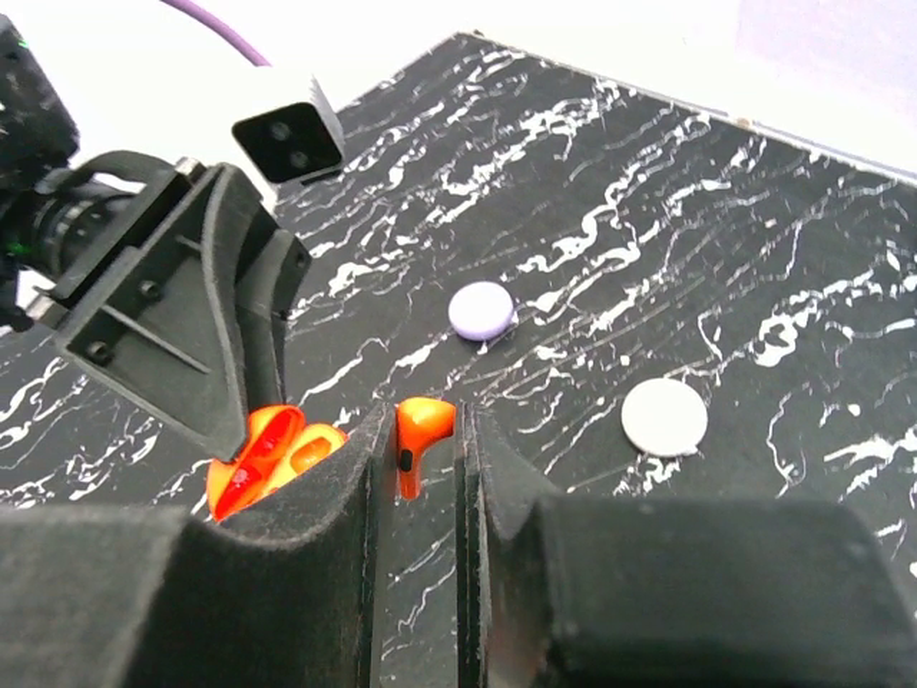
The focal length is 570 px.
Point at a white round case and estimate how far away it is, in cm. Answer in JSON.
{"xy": [664, 417], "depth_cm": 34.4}
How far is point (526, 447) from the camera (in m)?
0.370
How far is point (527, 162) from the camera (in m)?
0.544
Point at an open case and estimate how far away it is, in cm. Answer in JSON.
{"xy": [272, 452], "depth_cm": 19.9}
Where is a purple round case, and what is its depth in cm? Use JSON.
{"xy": [482, 310], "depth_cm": 42.2}
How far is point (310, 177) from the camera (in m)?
0.274
